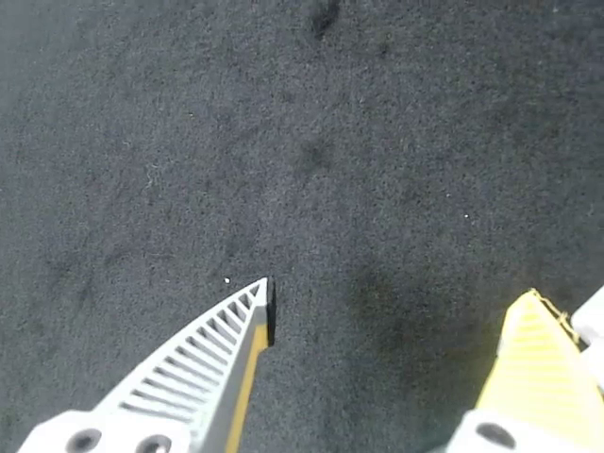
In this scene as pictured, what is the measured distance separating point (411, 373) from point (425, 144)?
0.265ft

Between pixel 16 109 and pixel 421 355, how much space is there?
0.249 meters

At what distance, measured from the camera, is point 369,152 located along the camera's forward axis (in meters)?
0.166

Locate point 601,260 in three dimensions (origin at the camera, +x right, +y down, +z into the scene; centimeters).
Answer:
(9.5, 1.2, 13.1)

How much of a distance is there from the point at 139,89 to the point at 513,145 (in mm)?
172

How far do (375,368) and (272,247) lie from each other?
0.192 ft

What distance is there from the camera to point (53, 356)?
0.193m

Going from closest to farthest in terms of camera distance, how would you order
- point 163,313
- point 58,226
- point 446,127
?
1. point 446,127
2. point 163,313
3. point 58,226

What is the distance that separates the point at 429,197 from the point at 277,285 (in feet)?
0.213

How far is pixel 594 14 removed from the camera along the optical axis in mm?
150

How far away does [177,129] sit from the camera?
0.201 meters

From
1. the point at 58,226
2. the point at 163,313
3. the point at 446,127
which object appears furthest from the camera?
the point at 58,226

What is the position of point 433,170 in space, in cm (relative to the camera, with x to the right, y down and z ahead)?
(5.1, -1.9, 15.5)

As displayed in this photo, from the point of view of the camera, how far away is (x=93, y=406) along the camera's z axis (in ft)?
0.589

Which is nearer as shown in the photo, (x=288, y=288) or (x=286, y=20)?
(x=288, y=288)

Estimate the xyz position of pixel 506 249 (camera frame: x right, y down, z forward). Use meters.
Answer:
(0.070, 0.009, 0.141)

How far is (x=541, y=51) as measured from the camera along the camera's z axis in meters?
0.153

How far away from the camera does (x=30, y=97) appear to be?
0.243 meters

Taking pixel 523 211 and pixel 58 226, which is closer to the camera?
pixel 523 211

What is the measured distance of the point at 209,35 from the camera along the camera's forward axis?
8.21 inches

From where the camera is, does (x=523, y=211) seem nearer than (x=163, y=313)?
Yes

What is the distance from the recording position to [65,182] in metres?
0.217

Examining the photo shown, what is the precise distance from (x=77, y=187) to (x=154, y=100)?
0.057 meters
